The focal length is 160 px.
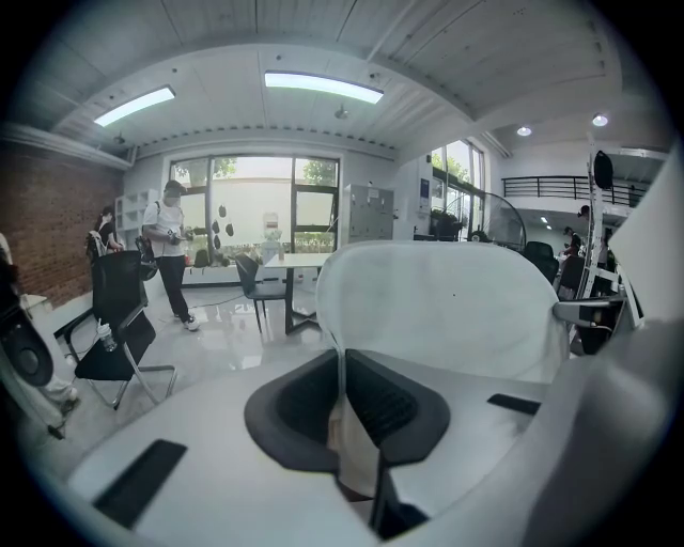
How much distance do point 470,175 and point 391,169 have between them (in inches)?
219.28

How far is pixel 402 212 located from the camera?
4.643 meters

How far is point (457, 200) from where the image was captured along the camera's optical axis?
21.522 ft

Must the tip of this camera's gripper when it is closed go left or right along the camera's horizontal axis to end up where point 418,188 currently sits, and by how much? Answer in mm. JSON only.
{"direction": "right", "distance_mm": 2649}

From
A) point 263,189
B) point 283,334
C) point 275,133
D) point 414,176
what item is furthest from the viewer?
point 414,176

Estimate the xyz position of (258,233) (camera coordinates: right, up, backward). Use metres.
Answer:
(-2.443, 1.058, -4.259)

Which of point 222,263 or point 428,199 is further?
point 428,199

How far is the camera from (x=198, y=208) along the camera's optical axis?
345.3 cm

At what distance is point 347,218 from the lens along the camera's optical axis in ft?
13.360

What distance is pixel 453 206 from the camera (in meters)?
6.538

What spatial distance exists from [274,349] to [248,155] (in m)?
4.877

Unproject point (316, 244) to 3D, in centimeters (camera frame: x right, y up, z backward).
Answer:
(-84.9, 82.3, -496.5)

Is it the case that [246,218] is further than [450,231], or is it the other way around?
[450,231]

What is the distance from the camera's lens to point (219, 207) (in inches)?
145.62

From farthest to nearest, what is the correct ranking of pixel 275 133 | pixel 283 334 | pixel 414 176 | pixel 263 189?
pixel 414 176
pixel 263 189
pixel 275 133
pixel 283 334

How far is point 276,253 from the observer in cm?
382.5

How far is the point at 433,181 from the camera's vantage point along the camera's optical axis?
575.6 cm

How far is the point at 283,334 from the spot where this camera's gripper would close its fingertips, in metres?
2.498

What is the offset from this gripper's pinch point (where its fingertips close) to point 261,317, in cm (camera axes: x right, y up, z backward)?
(-146.7, -77.8, -252.3)

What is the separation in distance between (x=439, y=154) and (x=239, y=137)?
292.88 inches

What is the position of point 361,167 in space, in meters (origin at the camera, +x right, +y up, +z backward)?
(0.521, 3.115, -4.417)

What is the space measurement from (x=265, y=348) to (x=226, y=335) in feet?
2.394

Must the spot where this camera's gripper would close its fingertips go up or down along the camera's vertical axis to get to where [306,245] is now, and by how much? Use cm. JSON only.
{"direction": "up", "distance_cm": 82.9}

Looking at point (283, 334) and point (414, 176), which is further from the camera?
point (414, 176)

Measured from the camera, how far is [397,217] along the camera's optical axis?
181.15 inches

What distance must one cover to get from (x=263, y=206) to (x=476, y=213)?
1007.3 centimetres

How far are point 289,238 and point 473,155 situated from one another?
10.207 metres
